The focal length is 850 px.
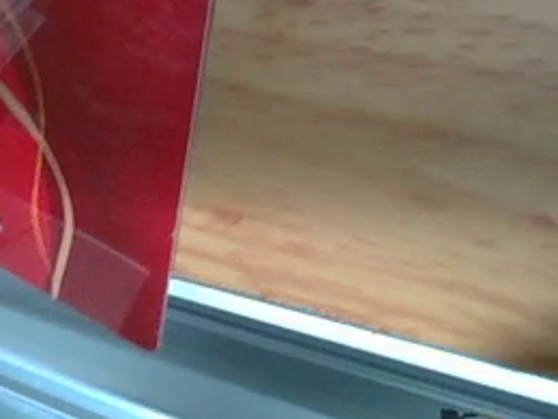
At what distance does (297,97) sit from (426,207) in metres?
0.016

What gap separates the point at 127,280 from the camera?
0.389ft

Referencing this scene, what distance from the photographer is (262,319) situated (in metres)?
0.143

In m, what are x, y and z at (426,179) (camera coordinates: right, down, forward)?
(0.013, -0.003, 0.078)

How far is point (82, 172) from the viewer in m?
0.103

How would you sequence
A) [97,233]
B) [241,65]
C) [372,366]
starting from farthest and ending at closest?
[372,366] → [97,233] → [241,65]

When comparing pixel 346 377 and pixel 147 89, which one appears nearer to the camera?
pixel 147 89

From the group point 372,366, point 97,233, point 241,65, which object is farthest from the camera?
point 372,366

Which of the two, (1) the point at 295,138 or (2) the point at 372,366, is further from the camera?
(2) the point at 372,366

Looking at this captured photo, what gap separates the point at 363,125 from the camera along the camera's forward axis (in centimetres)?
7.6

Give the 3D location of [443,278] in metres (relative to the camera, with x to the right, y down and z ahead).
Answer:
(0.016, 0.007, 0.087)

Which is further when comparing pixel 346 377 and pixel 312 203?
pixel 346 377

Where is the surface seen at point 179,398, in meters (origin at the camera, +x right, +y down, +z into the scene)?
(-0.017, 0.032, 0.146)

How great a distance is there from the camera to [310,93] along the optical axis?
76 millimetres

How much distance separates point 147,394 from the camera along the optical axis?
14.8 centimetres

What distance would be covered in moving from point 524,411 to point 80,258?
68 millimetres

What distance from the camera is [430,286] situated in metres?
0.089

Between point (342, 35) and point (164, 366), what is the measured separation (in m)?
0.093

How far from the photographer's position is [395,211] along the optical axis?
0.272 ft

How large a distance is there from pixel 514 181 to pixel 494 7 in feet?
0.056

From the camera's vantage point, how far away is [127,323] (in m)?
0.129

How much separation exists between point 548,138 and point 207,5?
0.030 metres
